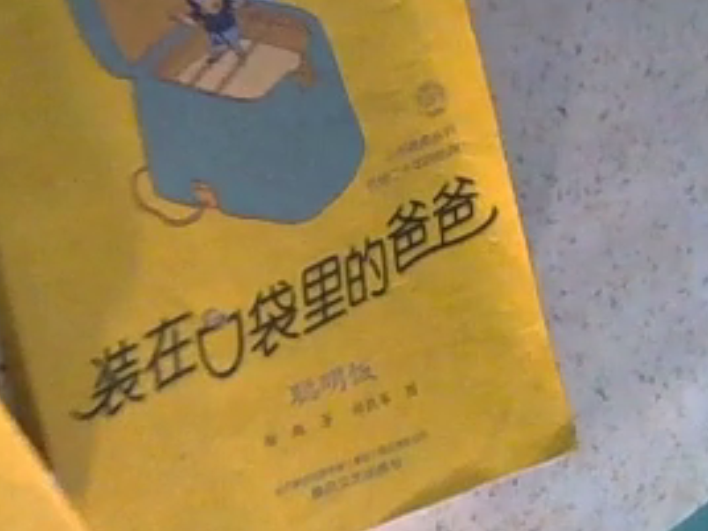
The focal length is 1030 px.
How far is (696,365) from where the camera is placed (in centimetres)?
38.4

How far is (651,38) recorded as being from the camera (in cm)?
37.9

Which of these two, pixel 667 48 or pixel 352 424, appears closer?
pixel 352 424

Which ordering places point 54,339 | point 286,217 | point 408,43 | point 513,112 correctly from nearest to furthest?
1. point 54,339
2. point 286,217
3. point 408,43
4. point 513,112

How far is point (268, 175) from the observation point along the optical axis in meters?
0.25

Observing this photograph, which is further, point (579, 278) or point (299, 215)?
point (579, 278)

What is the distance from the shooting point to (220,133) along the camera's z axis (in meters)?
0.25

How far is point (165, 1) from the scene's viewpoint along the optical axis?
0.785 feet

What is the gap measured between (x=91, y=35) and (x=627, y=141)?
0.21 m

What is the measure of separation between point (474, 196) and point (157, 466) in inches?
4.49

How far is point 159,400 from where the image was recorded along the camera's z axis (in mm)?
232

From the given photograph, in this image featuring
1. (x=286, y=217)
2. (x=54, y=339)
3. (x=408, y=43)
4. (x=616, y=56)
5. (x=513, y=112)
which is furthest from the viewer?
(x=616, y=56)

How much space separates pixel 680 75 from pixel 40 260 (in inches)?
10.22

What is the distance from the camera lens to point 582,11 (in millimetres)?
356

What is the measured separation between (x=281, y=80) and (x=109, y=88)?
1.81 inches

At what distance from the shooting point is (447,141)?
283 millimetres

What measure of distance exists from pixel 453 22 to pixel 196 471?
139mm

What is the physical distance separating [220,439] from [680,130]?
22.6 cm

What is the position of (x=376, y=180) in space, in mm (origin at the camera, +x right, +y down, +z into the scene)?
(5, -22, 270)

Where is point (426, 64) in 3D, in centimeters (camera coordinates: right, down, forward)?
(1.8, -5.3, 28.1)

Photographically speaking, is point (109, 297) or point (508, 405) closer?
point (109, 297)

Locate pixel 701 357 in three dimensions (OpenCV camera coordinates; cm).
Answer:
(12.4, 3.4, 38.7)

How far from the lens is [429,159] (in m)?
0.28
